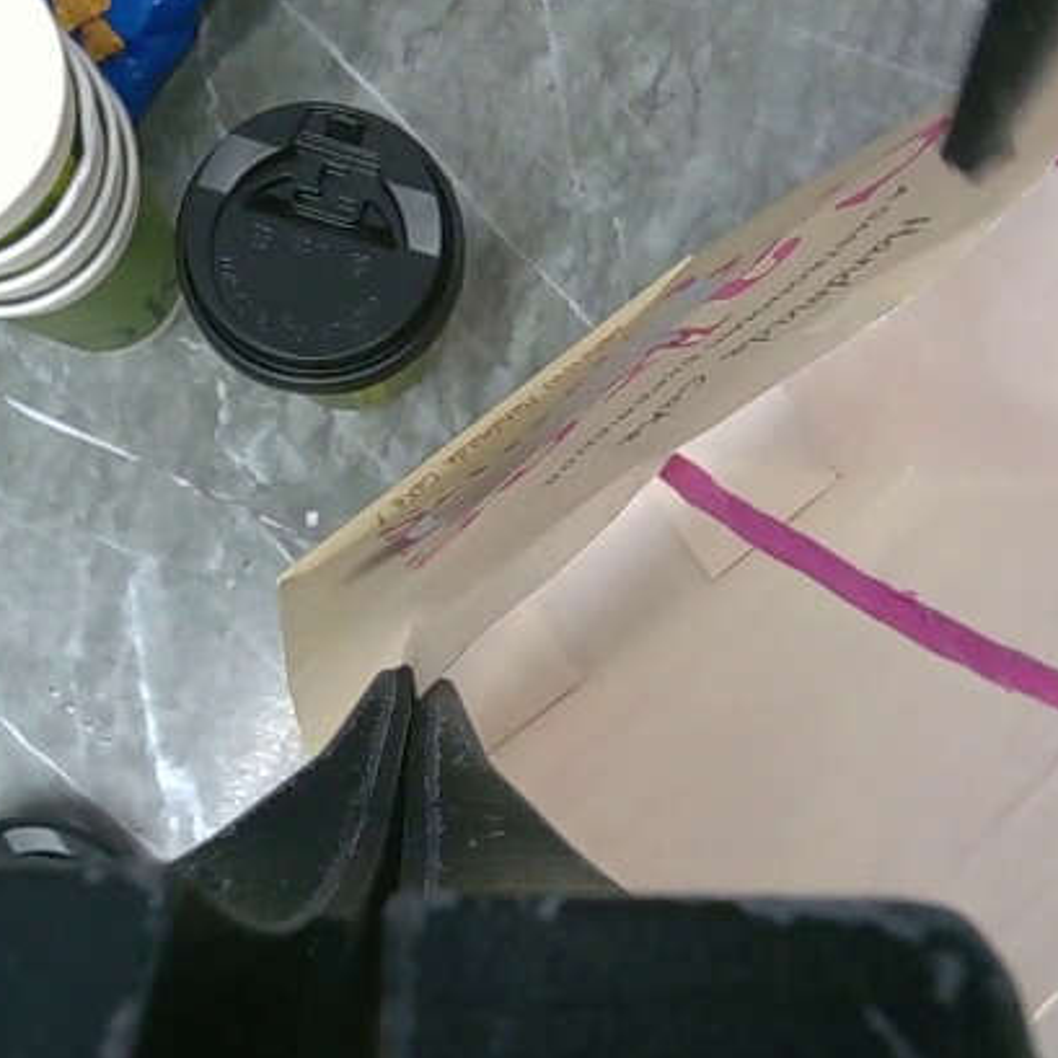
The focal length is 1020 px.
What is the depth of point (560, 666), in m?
0.409
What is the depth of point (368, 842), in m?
0.085
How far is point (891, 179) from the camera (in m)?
0.186
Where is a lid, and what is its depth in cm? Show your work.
Location: (322, 221)
Edges: (319, 104), (319, 394)
Apparent span = 394 − 104 = 290 px
True span ≈ 8.6 cm
Depth = focal length × true span ÷ apparent span = 1020 × 8.6 ÷ 290 = 30.2 cm
